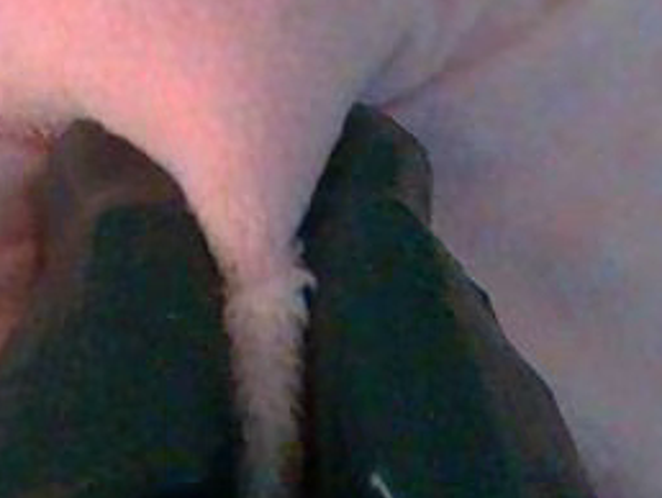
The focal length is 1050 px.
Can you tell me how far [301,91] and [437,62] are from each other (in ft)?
0.11

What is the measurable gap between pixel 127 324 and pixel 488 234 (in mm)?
49

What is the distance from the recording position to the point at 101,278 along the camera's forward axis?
67 millimetres

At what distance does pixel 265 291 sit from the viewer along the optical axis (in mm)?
69

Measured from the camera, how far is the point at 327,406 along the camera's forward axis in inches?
2.52

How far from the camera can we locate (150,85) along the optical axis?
80 mm

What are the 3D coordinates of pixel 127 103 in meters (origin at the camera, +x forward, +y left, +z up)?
(0.082, 0.016, 0.012)

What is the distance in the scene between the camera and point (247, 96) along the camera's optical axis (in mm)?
76

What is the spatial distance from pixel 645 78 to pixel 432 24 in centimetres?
3.1

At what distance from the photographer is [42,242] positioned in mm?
84

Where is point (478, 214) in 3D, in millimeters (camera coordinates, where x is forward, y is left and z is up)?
(105, -14, 4)

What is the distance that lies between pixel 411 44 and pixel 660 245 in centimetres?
3.2

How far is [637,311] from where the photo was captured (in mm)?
104

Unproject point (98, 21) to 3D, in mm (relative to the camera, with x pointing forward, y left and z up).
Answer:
(84, 19, 19)

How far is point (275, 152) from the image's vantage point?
0.245 ft

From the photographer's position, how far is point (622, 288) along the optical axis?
0.10m
